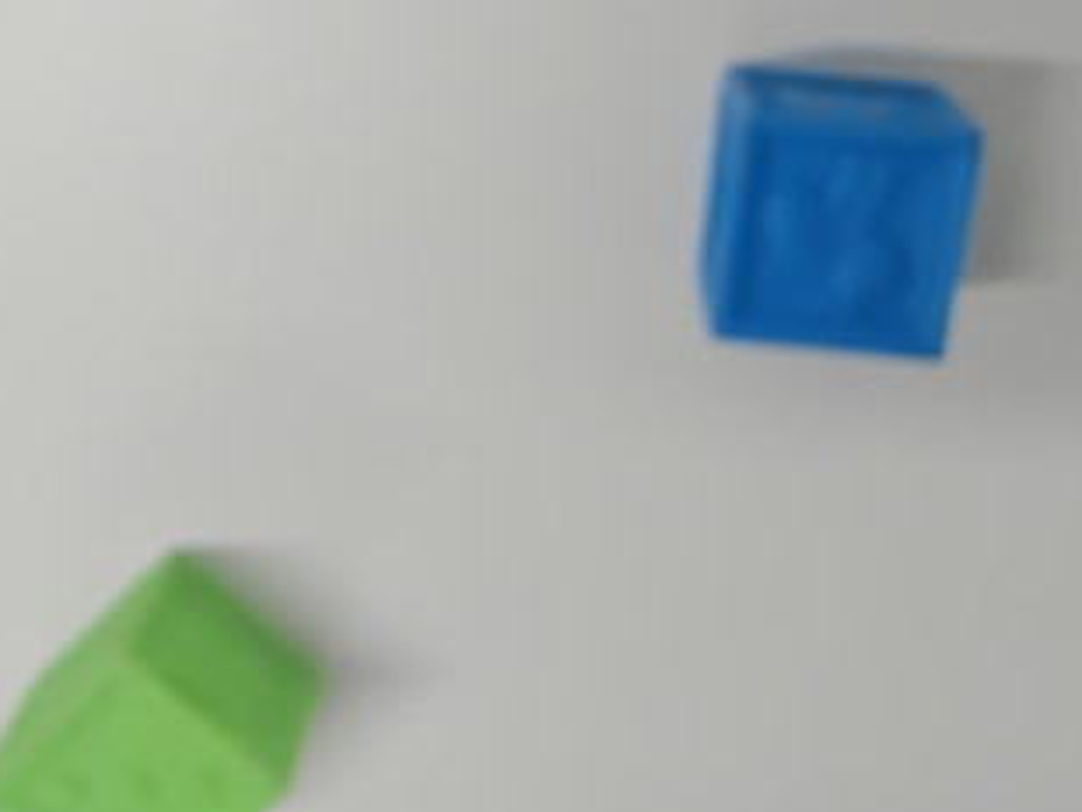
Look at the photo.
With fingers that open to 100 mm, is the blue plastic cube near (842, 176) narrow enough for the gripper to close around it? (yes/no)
yes
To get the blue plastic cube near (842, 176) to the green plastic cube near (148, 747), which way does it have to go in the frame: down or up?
down
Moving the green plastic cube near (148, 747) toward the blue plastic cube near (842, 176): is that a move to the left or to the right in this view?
right
